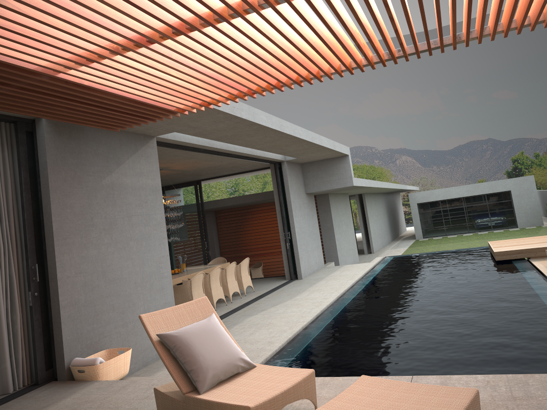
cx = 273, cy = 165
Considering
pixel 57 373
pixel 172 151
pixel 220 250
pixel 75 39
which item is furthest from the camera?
pixel 220 250

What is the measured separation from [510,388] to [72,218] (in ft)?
15.6

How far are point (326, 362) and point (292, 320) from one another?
2.51 metres

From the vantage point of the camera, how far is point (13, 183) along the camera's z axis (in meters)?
5.39

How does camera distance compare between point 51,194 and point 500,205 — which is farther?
point 500,205

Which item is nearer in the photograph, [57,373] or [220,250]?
[57,373]

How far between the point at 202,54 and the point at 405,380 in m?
3.06

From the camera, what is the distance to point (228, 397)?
317 cm

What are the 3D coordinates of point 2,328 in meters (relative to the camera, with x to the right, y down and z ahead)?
(-2.82, 1.70, 4.92)

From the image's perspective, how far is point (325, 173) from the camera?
1417cm

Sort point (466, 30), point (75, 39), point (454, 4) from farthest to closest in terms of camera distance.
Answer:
point (466, 30) > point (454, 4) > point (75, 39)

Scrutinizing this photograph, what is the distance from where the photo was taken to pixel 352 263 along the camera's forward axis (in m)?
18.4

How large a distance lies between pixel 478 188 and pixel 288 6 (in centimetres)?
2649

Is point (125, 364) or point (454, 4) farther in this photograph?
point (125, 364)

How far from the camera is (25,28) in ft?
9.79

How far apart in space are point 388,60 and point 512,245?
905cm

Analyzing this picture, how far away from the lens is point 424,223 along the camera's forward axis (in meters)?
28.2

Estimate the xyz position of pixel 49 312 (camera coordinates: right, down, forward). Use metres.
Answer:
(-2.50, 1.65, 5.29)

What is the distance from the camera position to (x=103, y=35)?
316 cm

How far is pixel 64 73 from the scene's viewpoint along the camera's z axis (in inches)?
146

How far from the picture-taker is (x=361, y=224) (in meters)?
23.4

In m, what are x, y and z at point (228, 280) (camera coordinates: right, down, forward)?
(-1.00, 2.57, 10.54)

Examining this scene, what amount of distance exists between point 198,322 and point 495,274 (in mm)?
7665
